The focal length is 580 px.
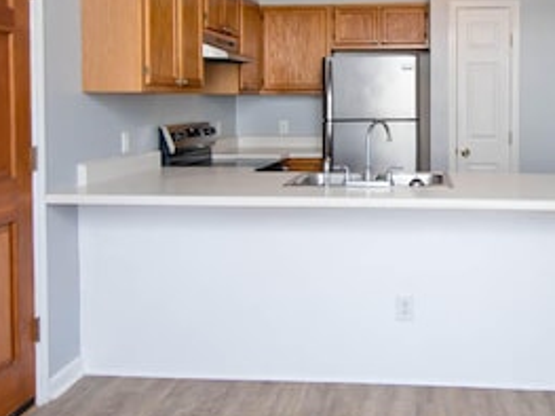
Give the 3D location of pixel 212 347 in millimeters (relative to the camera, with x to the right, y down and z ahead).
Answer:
(-273, 630, 2952)

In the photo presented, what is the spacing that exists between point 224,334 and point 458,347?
1099 mm

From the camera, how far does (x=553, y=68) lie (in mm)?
4152

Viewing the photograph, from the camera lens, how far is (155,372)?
9.94 feet

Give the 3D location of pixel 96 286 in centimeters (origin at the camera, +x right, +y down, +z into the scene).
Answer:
(-82, 34, 303)

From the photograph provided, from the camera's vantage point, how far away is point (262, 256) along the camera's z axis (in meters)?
2.82

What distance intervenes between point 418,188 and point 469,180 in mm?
364

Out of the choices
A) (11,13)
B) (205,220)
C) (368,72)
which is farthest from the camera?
(368,72)

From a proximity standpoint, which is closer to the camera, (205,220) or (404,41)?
(205,220)

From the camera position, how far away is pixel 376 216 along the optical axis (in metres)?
2.65

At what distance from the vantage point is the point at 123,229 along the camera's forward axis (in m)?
2.94

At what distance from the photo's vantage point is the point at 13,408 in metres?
2.70

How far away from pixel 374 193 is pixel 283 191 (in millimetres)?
407

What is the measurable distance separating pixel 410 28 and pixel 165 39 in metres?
2.36

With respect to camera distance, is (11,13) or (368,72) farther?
(368,72)

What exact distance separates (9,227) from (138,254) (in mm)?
587

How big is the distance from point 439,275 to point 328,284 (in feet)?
1.71

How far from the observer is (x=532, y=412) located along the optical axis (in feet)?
7.93

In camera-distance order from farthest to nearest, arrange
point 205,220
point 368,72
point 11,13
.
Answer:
point 368,72 > point 205,220 > point 11,13

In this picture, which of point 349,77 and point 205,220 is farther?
point 349,77

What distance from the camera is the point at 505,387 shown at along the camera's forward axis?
8.61 feet

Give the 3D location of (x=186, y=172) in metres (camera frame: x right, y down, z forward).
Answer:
(-0.46, -0.22, 3.26)

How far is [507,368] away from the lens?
2622 millimetres
